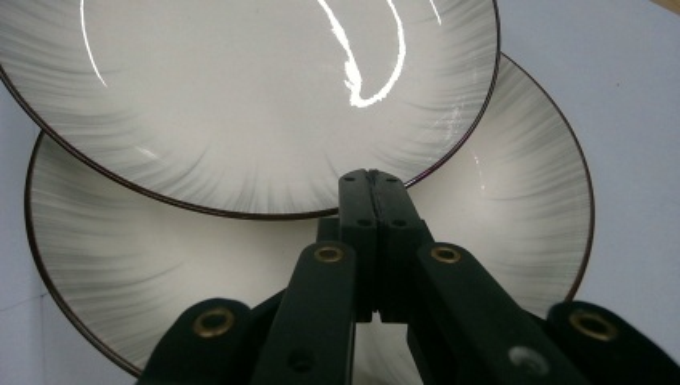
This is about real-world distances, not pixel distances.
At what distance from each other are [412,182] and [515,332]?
96mm

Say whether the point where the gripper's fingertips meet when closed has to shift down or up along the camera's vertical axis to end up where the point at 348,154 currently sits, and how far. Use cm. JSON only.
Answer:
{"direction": "up", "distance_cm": 2.4}

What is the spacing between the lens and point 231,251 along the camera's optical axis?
0.423 feet

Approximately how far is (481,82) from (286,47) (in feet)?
0.310

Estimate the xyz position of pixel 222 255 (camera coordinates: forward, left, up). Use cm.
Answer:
(12.7, 4.3, -2.3)

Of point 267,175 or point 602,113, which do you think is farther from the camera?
point 602,113

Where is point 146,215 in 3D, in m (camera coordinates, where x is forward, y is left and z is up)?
(0.115, 0.064, -0.008)

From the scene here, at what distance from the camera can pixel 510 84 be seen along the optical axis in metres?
0.144

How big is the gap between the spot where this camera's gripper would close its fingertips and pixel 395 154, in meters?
0.055

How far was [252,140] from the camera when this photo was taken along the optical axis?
6.25 inches

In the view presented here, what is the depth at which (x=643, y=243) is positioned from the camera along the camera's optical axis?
15.0cm

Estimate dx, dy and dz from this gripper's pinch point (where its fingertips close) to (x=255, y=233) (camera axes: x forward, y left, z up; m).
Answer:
(0.022, 0.041, -0.009)

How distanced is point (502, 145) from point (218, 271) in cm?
12.2

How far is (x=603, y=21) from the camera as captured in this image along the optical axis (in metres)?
0.267

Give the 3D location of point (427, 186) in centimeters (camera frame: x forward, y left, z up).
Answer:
(14.9, -3.8, 0.2)

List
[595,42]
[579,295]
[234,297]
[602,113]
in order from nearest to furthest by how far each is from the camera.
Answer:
1. [234,297]
2. [579,295]
3. [602,113]
4. [595,42]

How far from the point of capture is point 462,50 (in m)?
0.156

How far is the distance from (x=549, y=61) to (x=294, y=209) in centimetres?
20.1

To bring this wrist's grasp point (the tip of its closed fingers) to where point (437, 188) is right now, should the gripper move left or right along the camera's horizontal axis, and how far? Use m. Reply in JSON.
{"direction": "right", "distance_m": 0.033}

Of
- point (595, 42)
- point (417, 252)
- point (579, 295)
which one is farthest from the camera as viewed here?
point (595, 42)

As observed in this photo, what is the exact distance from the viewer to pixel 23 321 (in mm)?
113

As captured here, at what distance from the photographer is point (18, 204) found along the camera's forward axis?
13.6 cm

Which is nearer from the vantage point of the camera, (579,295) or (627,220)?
(579,295)

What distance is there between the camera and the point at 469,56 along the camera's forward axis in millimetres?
154

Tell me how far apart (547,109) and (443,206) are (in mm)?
54

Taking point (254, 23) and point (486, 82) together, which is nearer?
point (486, 82)
